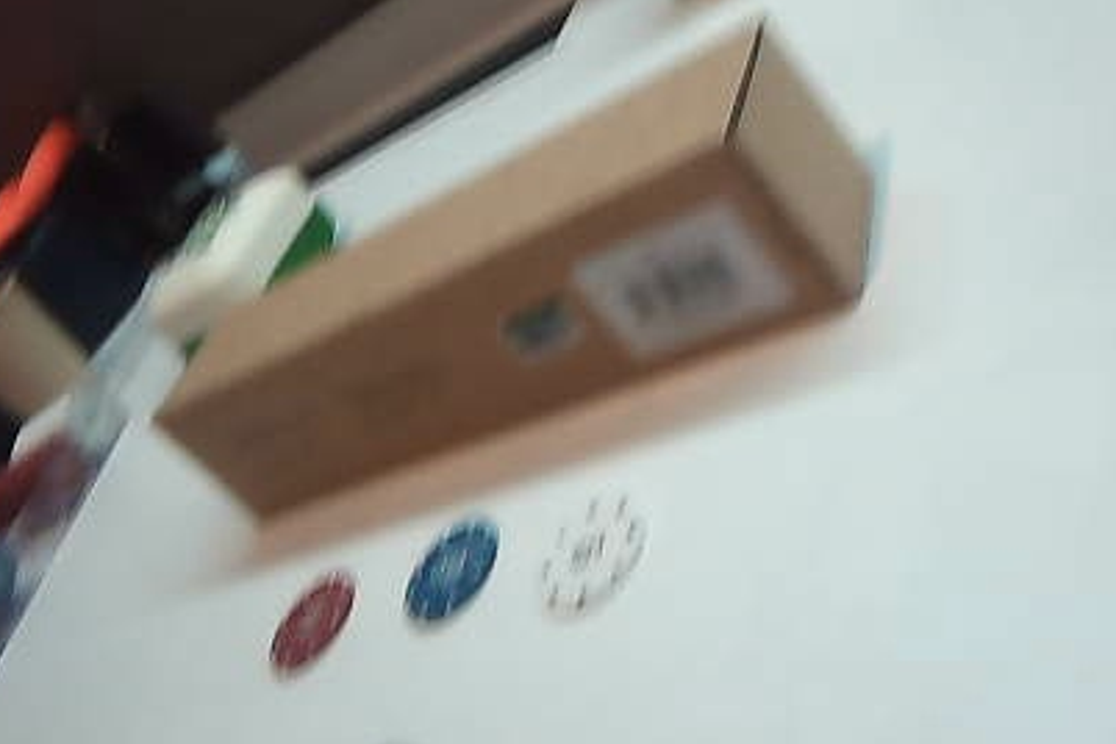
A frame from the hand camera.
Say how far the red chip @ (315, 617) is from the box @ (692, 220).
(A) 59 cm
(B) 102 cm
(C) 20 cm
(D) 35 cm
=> C
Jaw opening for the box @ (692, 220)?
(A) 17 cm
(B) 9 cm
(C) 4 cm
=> B
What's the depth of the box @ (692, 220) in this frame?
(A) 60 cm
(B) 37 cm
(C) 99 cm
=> B
